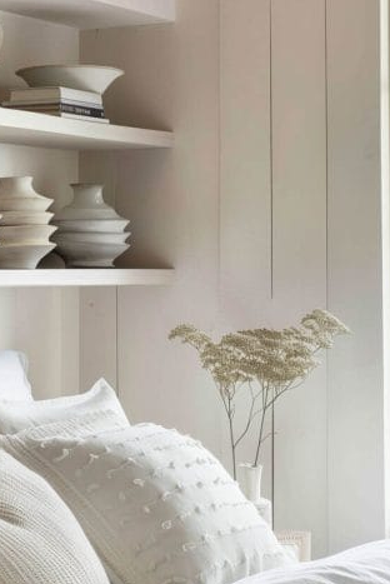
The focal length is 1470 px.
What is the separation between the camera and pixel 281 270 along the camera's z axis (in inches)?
179

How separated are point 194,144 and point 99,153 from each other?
33 cm

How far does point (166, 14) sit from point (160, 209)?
0.61 metres

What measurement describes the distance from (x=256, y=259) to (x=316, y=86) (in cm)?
56

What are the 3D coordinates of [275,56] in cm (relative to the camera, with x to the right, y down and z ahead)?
(25, -72, 453)

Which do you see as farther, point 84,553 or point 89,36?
point 89,36

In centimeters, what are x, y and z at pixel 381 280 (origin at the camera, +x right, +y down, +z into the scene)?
(56, -3, 438)

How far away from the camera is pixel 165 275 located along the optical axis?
4.61 m

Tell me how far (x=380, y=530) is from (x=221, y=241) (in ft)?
3.34

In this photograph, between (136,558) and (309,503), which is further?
(309,503)

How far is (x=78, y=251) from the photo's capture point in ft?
14.3

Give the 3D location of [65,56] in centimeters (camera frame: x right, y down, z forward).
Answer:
(-41, -75, 469)

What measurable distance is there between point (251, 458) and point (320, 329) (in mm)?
606

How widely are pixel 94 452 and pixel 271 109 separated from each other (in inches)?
67.8

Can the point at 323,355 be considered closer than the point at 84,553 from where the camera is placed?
No

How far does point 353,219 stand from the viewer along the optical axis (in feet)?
14.5

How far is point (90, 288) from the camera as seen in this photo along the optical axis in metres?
4.78

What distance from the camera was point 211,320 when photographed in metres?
4.64

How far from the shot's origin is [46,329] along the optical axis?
15.2 ft

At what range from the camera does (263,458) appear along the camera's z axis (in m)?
4.58

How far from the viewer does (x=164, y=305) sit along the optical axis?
15.4 ft
